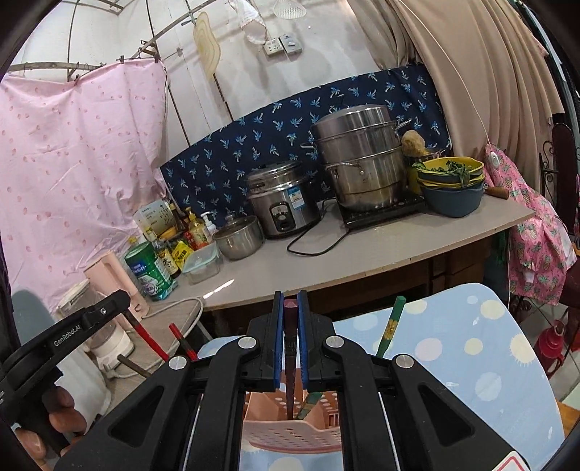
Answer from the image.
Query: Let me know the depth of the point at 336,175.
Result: About 26.2 in.
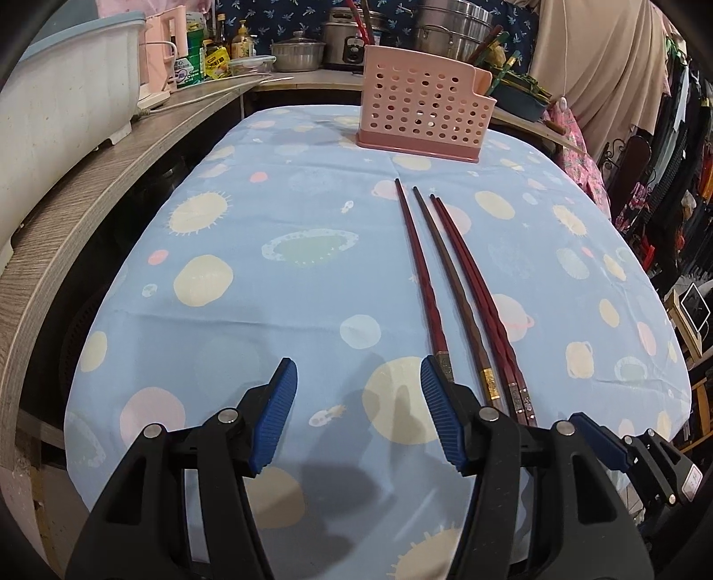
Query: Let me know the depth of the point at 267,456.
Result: About 2.8 in.
